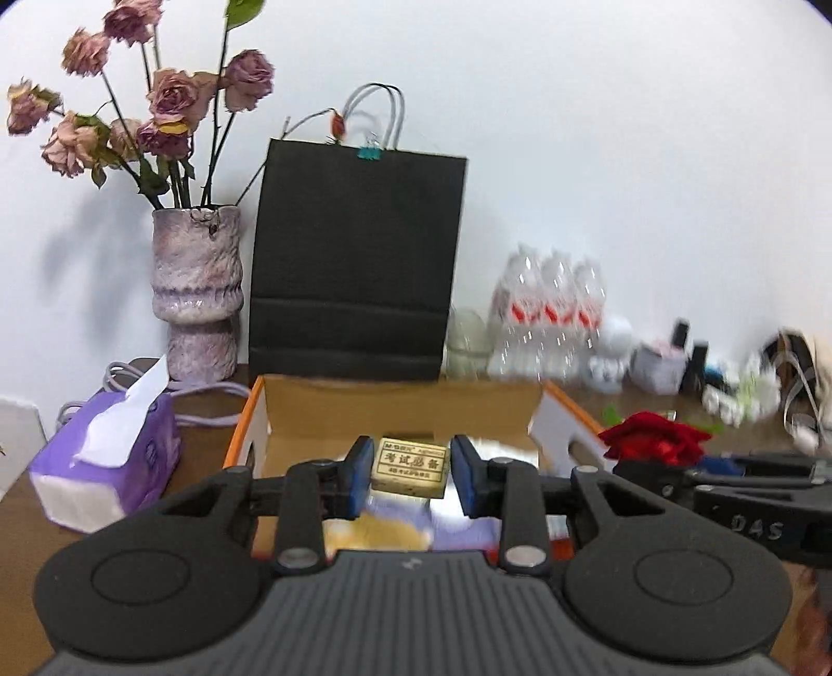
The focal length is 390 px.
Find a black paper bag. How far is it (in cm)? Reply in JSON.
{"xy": [356, 259], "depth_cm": 47.1}
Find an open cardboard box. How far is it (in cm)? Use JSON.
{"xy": [400, 403], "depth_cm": 42.2}
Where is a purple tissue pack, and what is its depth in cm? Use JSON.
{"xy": [104, 458], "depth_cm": 20.3}
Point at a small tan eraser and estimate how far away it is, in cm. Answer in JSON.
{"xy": [410, 466], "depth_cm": 13.8}
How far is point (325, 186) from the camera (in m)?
0.44
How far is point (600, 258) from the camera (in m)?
0.64
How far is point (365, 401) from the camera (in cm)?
41.3
